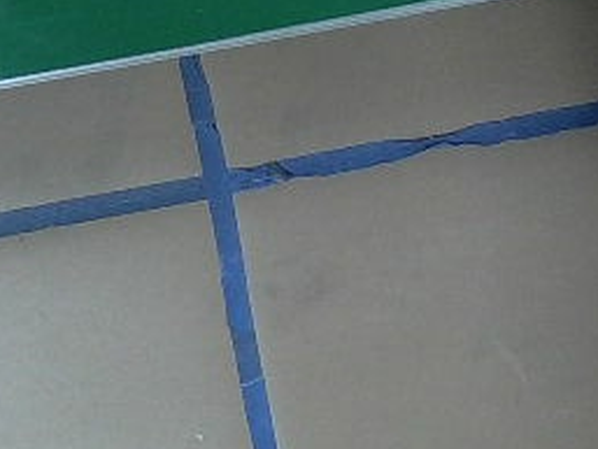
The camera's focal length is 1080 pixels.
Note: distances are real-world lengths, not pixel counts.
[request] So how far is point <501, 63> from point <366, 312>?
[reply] 0.119 m
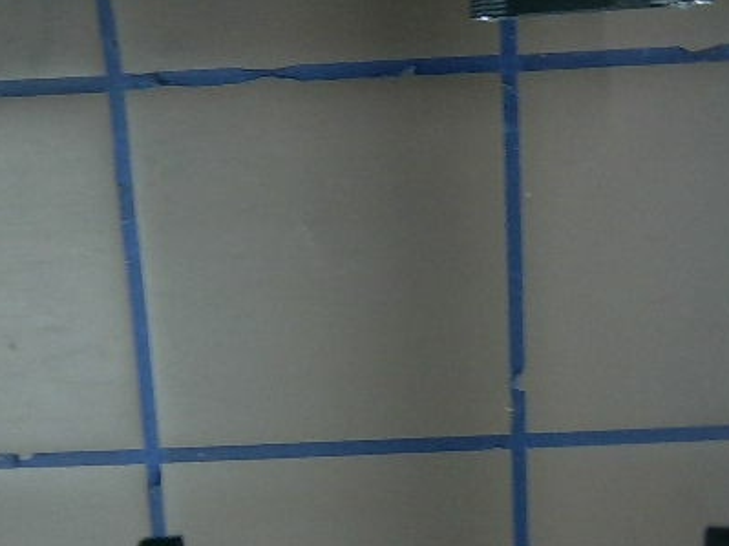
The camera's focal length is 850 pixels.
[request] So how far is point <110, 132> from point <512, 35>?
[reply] 0.253 m
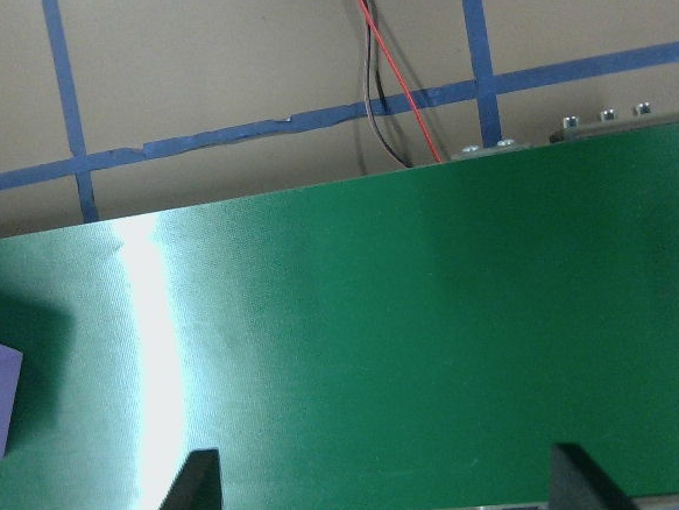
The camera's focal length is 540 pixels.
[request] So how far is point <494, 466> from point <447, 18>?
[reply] 0.222 m
